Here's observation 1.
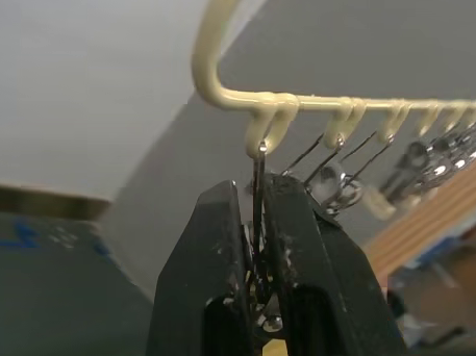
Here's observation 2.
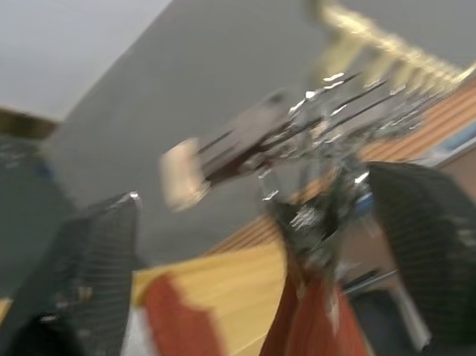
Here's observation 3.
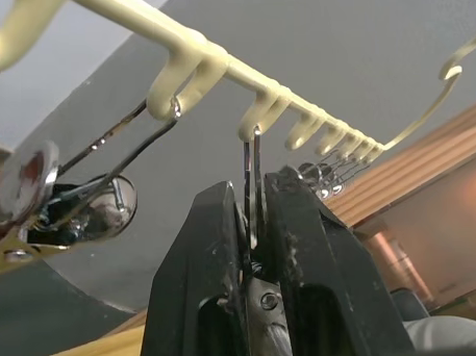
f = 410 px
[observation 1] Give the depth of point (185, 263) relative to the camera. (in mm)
73 mm
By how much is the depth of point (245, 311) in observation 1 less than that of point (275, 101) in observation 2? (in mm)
69 mm
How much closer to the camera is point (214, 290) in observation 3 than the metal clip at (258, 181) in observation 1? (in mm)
27 mm
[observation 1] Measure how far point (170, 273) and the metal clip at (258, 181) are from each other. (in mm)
31 mm
